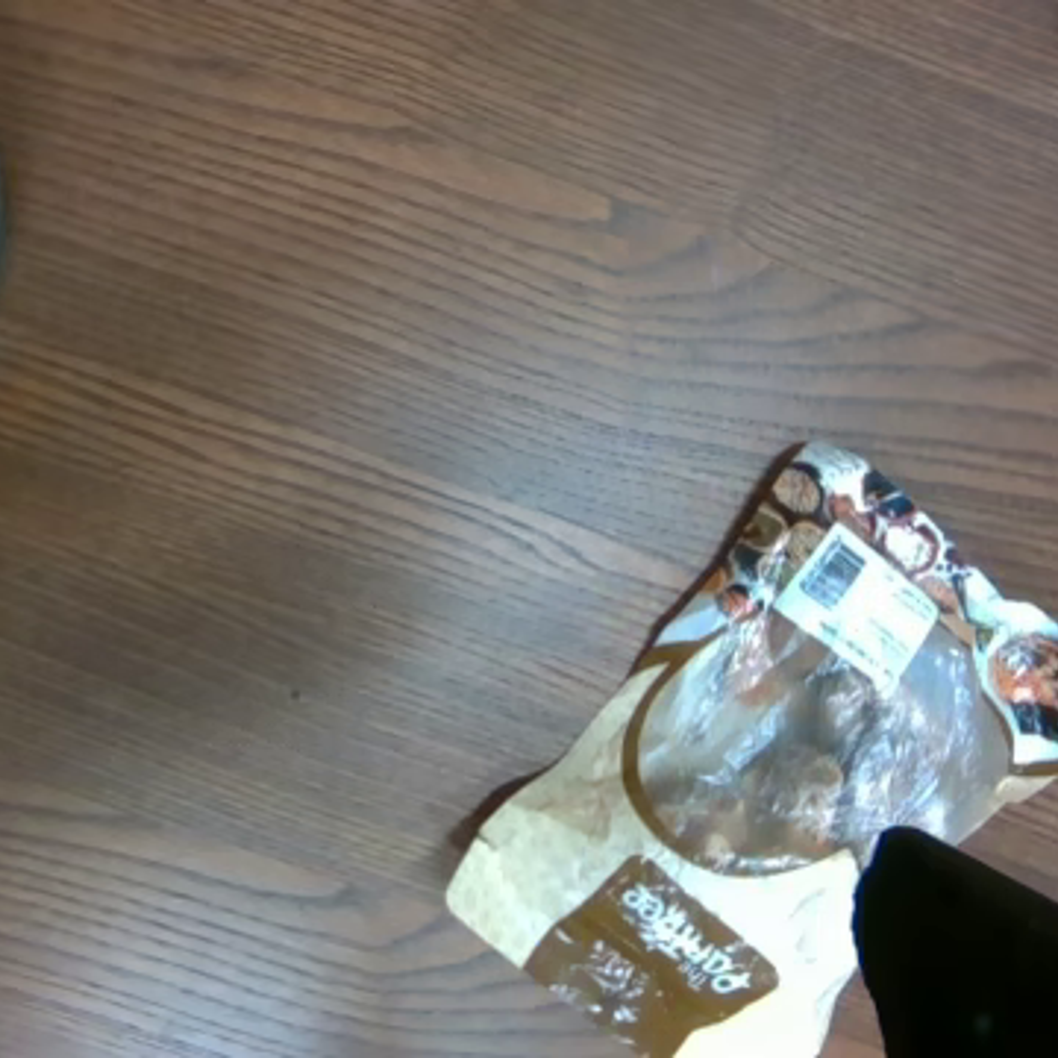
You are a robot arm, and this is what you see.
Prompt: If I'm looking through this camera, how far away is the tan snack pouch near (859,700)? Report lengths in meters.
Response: 0.344

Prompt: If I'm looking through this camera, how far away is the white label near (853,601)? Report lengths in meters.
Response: 0.348

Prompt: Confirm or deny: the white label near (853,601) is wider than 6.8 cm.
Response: no

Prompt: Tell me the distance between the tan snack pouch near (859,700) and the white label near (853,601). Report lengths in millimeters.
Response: 36

